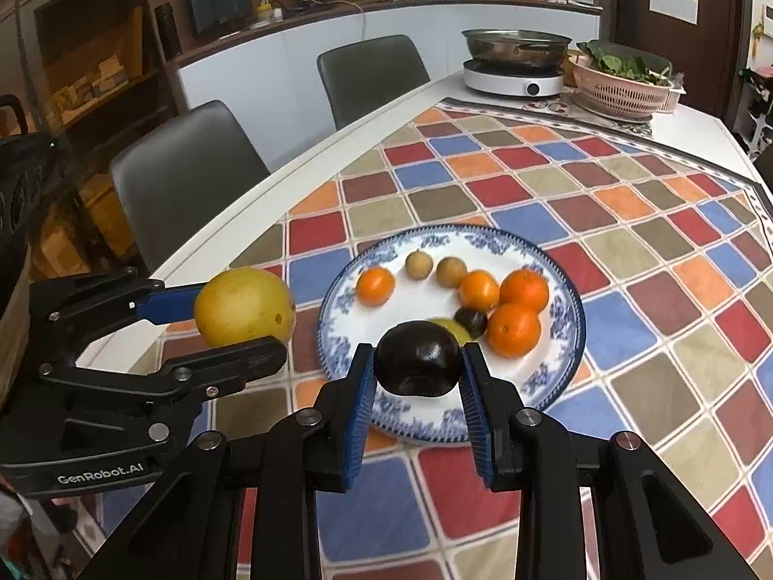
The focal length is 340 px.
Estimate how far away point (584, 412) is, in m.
0.207
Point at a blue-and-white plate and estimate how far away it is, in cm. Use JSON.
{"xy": [539, 376], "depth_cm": 22.4}
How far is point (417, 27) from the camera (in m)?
1.443
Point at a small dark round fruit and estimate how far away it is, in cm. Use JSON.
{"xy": [416, 355], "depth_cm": 10.4}
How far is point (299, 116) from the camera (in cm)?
108.3
